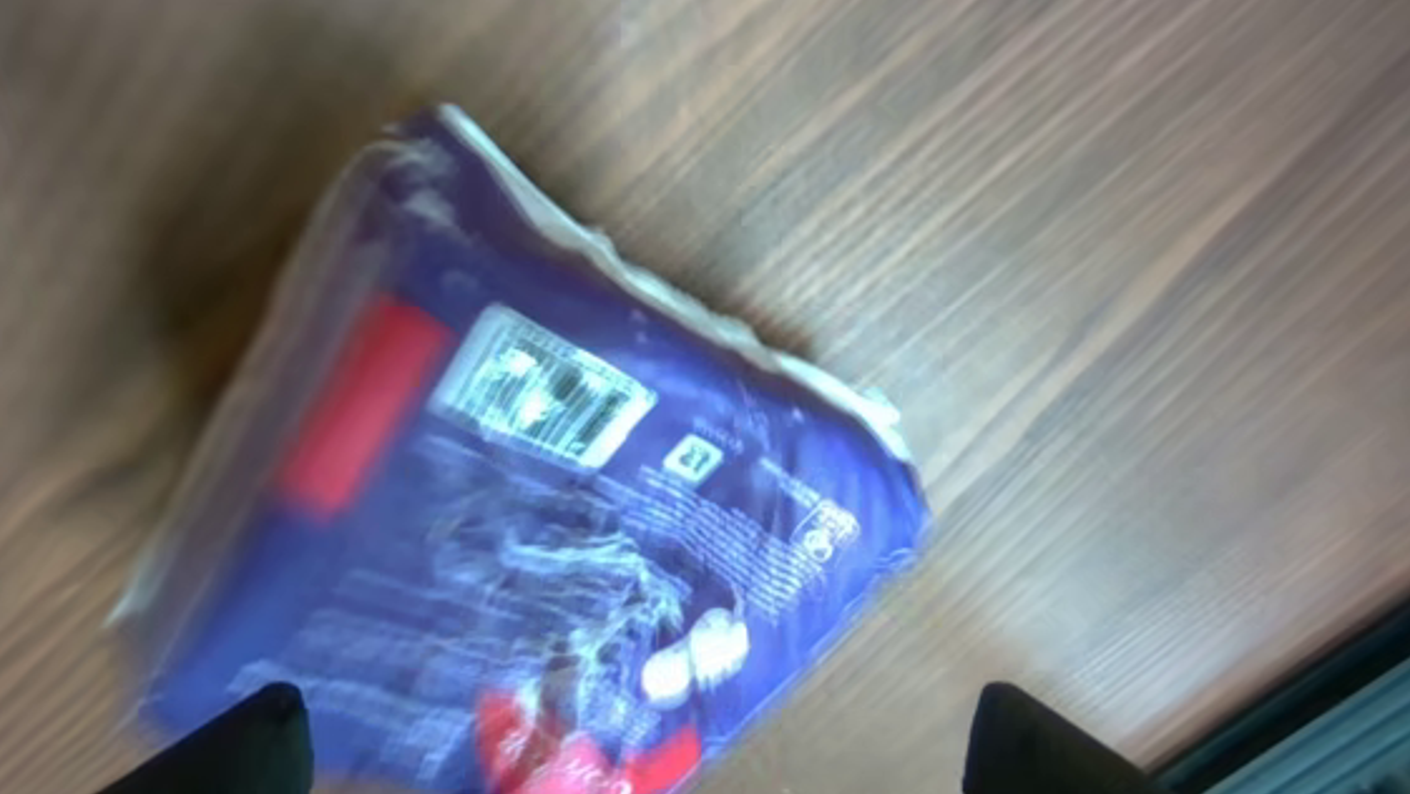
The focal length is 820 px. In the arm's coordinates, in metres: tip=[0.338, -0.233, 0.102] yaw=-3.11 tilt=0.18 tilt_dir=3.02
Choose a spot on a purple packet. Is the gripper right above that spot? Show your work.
Purple packet: at (546, 521)
Where the gripper would land: (566, 504)
Error right in the image ≈ -0.004 m
Error up in the image ≈ -0.003 m
Image right, in the arm's axes = (cos(yaw), sin(yaw)) = (cos(-3.11), sin(-3.11)) = (-1.000, -0.032)
Image up, in the arm's axes = (-sin(yaw), cos(yaw)) = (0.032, -1.000)
Move = error right × image right + error up × image up = -0.004 × (-1.000, -0.032) + (-0.003) × (0.032, -1.000) = (0.004, 0.003) m
Goal = tip + move = (0.338, -0.233) + (0.004, 0.003) = (0.342, -0.230) m
Length of the move = √(0.004² + 0.003²) = 0.005 m
Lined up (within 0.02 m)? 0.005 < 0.02, so yes
